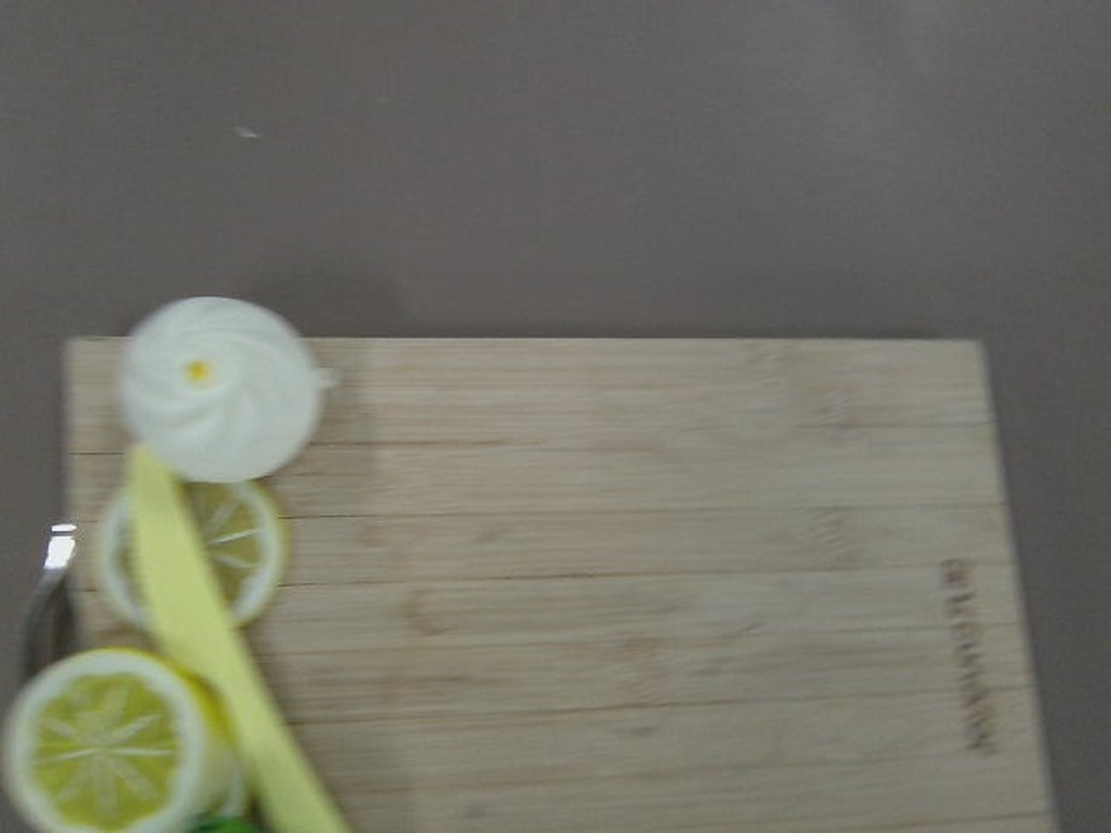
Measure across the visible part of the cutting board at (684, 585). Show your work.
Real size ≈ 26.0 cm
Endpoints: (285, 585), (1016, 585)
Size in the image = 1016 − 285 = 731 px
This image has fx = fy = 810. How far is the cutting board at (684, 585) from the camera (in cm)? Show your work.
Distance = focal length × real size ÷ size in the image = 810 × 26.0 ÷ 731 = 28.8 cm
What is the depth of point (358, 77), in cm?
31.1
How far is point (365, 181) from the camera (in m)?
0.306
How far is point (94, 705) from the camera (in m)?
0.242
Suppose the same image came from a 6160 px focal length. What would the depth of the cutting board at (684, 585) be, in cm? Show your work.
Distance = focal length × real size ÷ size in the image = 6160 × 26.0 ÷ 731 = 219.1 cm
